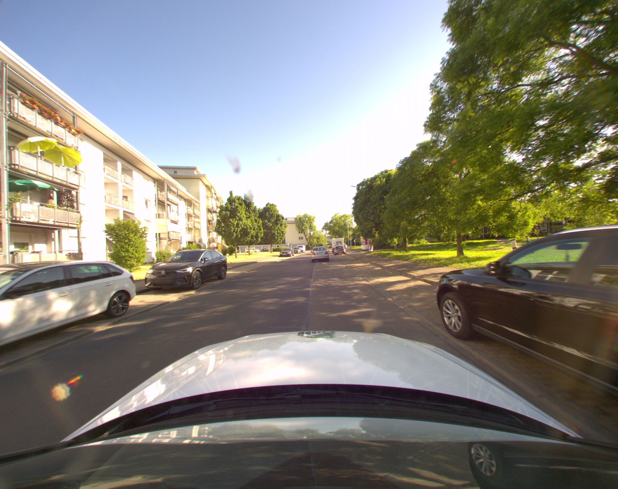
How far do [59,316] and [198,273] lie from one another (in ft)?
17.2

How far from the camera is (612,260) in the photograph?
1866 millimetres

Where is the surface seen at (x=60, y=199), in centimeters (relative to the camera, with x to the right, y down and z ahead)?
(-1817, -307, 1661)

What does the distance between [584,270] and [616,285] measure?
0.68ft

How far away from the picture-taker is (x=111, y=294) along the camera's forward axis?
18.4 ft

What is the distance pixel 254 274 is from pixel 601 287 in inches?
546

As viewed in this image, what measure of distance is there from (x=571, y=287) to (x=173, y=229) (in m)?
40.5

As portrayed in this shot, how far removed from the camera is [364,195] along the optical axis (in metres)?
22.8

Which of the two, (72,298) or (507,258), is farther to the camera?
(72,298)

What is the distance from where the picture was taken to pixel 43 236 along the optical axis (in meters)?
16.0

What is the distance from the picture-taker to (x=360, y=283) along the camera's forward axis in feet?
30.6

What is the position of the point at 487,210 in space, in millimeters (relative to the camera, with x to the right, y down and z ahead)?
(7533, -1389, 10003)

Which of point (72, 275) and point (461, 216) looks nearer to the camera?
point (72, 275)

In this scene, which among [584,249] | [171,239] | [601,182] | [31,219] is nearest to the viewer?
[584,249]

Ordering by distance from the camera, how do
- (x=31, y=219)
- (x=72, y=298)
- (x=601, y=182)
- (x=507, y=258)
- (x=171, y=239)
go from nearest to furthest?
(x=507, y=258) < (x=72, y=298) < (x=601, y=182) < (x=31, y=219) < (x=171, y=239)

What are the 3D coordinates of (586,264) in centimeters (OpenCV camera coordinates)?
(240, 19, 203)

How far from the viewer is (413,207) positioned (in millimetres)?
17096

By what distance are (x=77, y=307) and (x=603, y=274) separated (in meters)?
7.98

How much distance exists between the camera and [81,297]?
490cm

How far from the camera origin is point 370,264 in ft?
54.4

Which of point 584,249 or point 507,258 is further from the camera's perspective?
point 507,258

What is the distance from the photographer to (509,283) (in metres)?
2.73

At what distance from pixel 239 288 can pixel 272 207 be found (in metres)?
43.4
